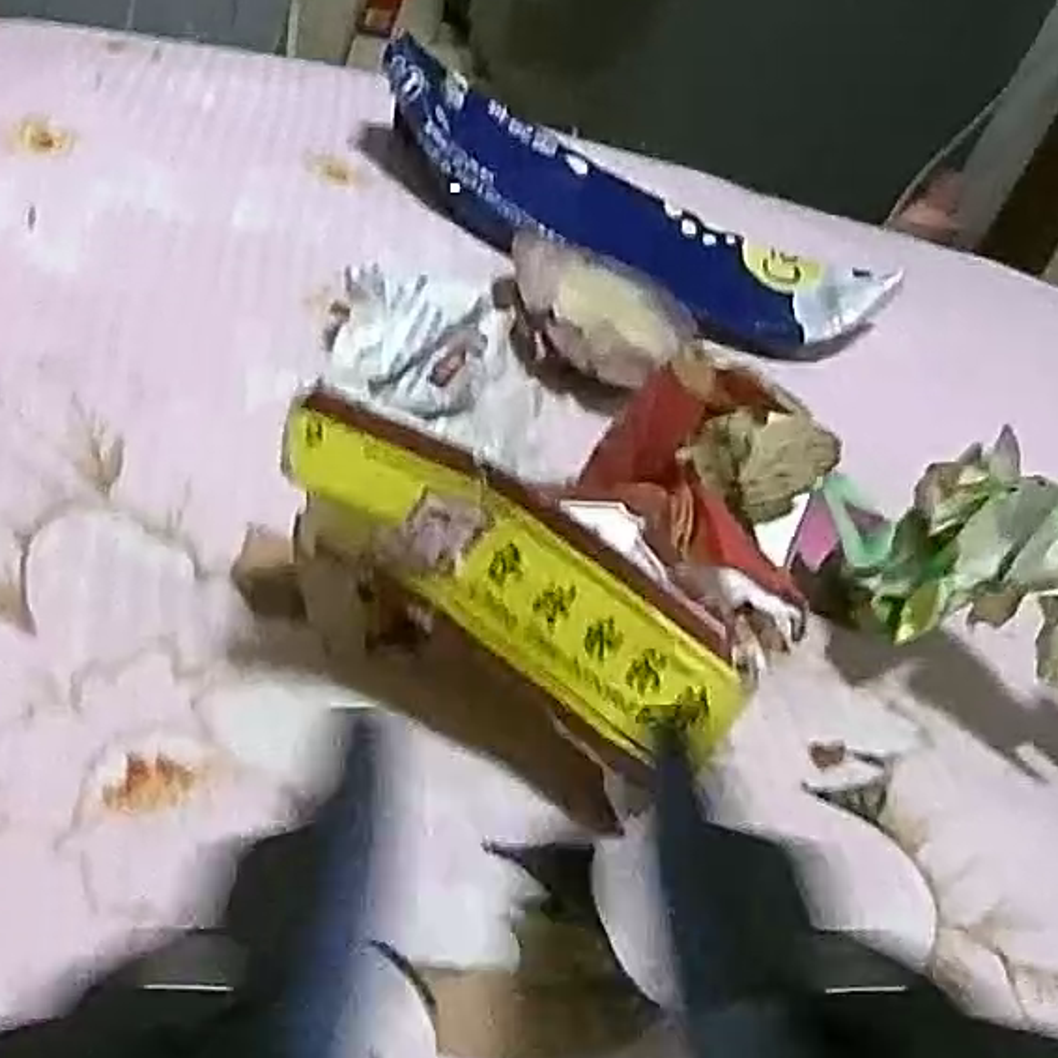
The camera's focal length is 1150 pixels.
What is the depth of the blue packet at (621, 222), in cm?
27.5
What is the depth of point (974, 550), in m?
0.176
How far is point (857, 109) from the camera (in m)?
1.214
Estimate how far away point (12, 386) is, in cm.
17.2
